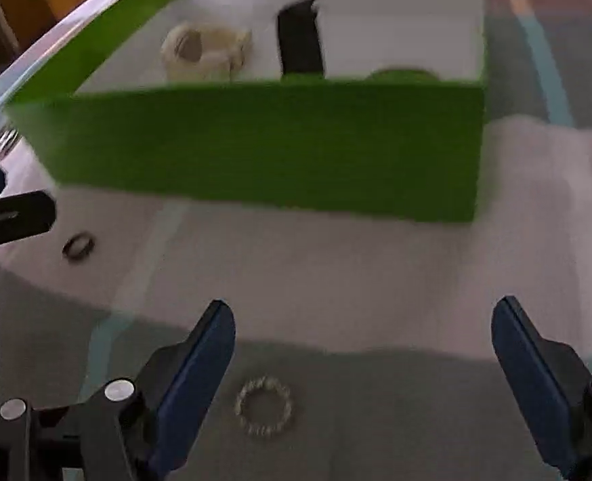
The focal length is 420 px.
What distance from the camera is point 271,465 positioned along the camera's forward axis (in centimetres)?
13.4

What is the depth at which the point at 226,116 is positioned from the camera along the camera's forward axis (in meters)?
0.158

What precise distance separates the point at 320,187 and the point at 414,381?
0.089 m

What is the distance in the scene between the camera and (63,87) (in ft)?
0.837

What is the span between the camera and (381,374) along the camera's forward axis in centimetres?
14.3

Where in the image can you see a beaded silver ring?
(263, 407)

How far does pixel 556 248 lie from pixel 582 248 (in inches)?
0.51

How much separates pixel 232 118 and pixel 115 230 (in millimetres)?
110

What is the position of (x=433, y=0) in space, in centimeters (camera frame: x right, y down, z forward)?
(9.9, -18.1, 26.4)

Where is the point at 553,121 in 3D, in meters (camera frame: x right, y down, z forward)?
(0.141, -0.064, 0.192)

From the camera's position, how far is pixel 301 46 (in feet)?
0.607

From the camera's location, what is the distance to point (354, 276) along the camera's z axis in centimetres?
17.0

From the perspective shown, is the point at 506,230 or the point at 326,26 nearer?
the point at 506,230

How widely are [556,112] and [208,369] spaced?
22.1 centimetres

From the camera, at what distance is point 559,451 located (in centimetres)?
6.1

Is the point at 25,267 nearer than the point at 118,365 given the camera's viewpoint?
No

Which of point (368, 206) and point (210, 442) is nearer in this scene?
point (210, 442)

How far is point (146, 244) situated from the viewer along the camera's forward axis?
210 mm
